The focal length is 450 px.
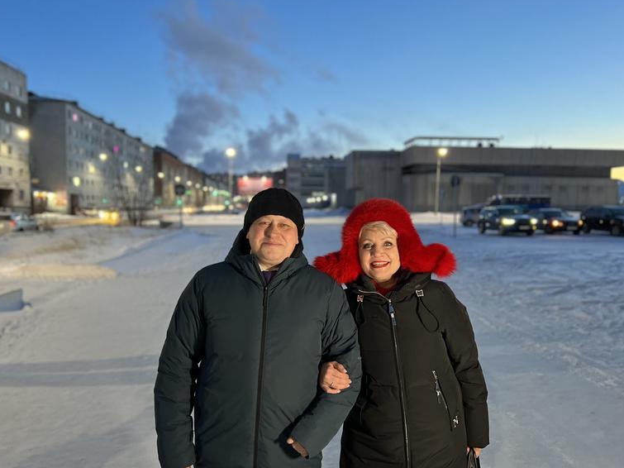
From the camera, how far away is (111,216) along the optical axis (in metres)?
34.8

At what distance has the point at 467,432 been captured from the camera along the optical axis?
223 cm

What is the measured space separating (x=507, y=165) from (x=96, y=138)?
222ft

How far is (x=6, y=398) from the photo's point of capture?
4.42 meters

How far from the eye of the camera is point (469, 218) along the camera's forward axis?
33.7 meters

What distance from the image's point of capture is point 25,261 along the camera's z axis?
13.9m

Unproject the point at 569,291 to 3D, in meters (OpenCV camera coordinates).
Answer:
(5.21, 1.17, 9.23)

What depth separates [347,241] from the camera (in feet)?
8.04

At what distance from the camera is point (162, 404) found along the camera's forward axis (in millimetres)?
1877

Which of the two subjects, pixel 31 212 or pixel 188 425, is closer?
pixel 188 425

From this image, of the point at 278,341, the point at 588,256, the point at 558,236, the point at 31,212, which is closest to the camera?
the point at 278,341

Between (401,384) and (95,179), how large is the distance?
85.4 metres

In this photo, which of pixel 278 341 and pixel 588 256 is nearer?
pixel 278 341

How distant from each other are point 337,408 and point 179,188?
956 inches

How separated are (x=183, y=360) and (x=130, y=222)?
2872 centimetres

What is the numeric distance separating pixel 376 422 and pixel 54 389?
4.11 meters

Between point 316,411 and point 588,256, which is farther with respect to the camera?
point 588,256

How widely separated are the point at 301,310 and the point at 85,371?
4418 millimetres

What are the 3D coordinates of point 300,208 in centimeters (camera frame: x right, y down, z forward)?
(-6, -12, 212)

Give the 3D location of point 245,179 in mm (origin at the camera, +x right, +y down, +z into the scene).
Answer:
(-11908, -9587, 79072)

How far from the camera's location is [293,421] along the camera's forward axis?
6.28ft

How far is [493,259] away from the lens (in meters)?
14.1

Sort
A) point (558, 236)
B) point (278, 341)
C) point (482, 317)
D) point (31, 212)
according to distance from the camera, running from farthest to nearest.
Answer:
1. point (31, 212)
2. point (558, 236)
3. point (482, 317)
4. point (278, 341)
